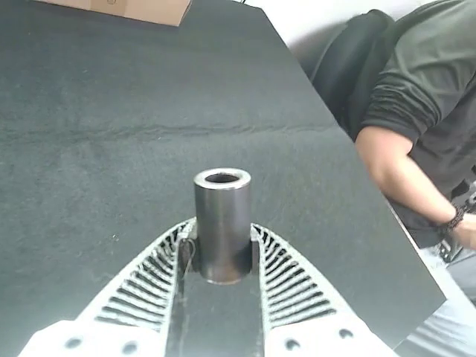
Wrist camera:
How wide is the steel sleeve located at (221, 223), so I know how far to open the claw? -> around 19 millimetres
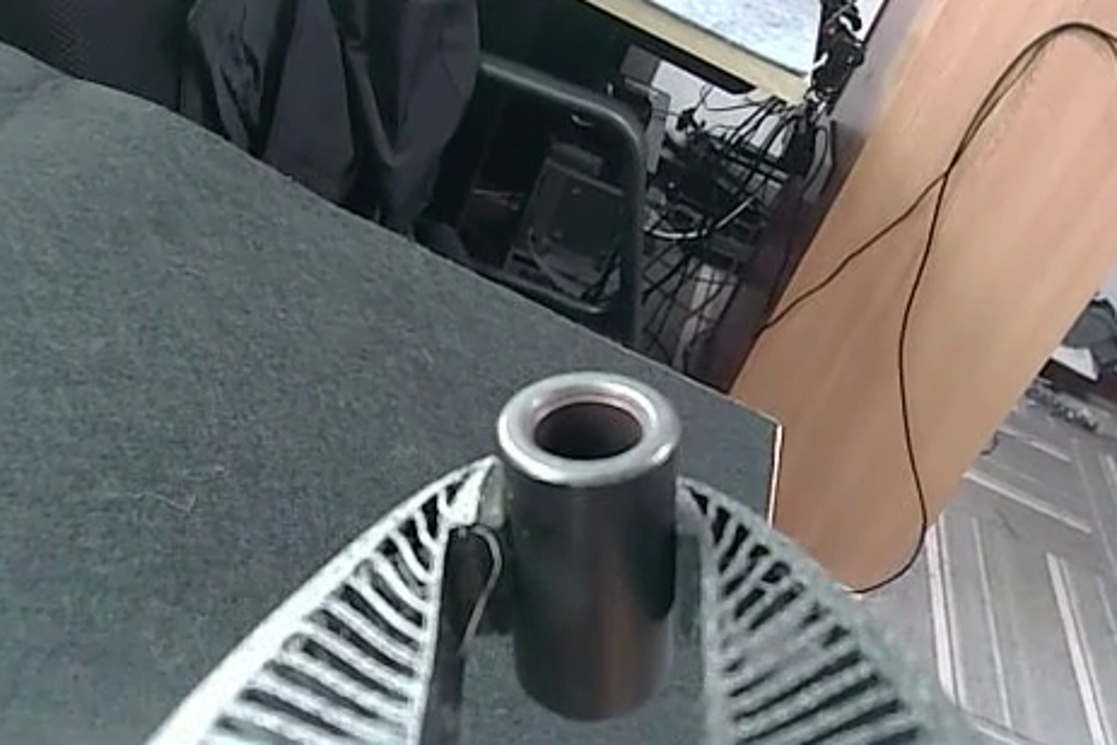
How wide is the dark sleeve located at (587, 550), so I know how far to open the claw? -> around 19 millimetres
